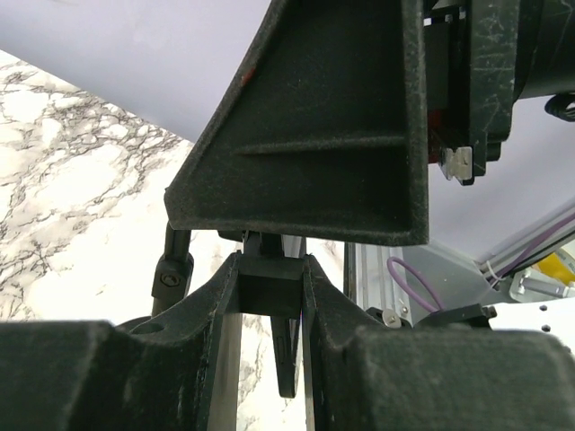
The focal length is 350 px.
Comparing pixel (555, 333) with pixel (454, 272), the object at greater depth is pixel (454, 272).
The distance between the lens and pixel (139, 224) is 37cm.
Pixel (28, 61) appears at a camera distance of 45cm.
The offset in depth of pixel (532, 101) relative to pixel (10, 241) is 15cm.
The camera is separated from pixel (317, 237) by 10cm.
The real-world distance between pixel (317, 237) and pixel (10, 241) is approximately 33cm.
The 3D distance between pixel (28, 61) and pixel (555, 333) comes to 65cm.
